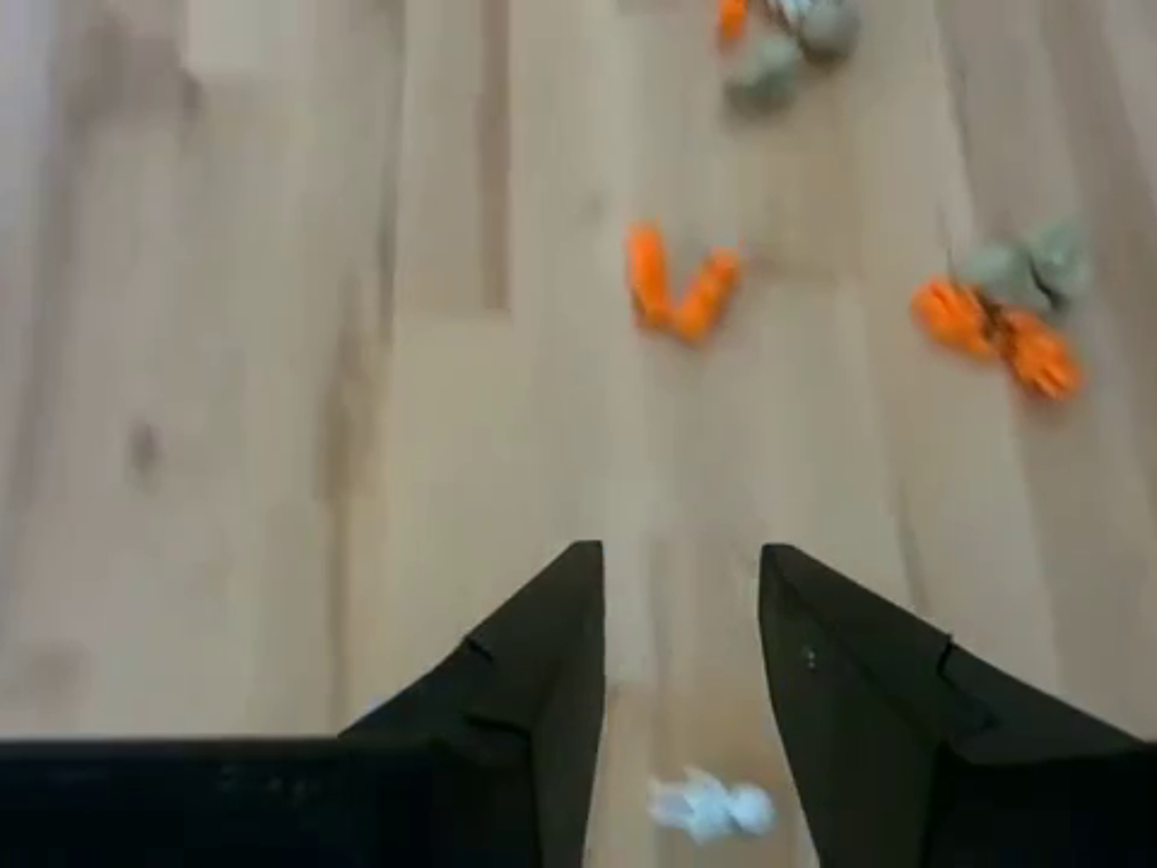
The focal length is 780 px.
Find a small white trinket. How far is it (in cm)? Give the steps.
Location: (695, 804)
Opposite edges: (649, 806), (772, 806)
Size in pixels = 772 - 649 = 123 px
Actual size ≈ 3.7 cm
Distance = focal length * actual size / size in pixels = 780 * 3.7 / 123 = 23.5 cm
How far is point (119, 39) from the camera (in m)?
0.31
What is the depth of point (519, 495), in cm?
26.5
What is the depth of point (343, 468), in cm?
26.7
